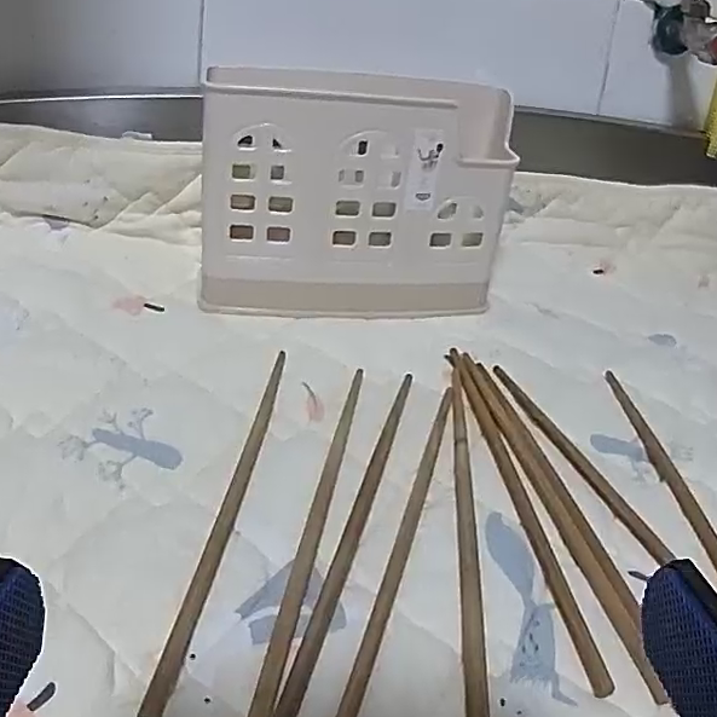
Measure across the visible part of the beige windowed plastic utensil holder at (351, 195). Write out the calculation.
Real span ~ 18.6 cm
Opposite edges: (203, 188), (507, 202)
Apparent span = sqrt((507 - 203)**2 + (202 - 188)**2) = 304 px
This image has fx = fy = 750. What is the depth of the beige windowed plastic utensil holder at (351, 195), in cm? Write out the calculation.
Depth = focal length * real span / apparent span = 750 * 18.6 / 304 = 45.9 cm
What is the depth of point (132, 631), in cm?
25.3
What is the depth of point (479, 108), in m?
0.469
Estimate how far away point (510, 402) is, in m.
0.397
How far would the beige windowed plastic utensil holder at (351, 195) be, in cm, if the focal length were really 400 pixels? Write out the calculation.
Depth = focal length * real span / apparent span = 400 * 18.6 / 304 = 24.5 cm
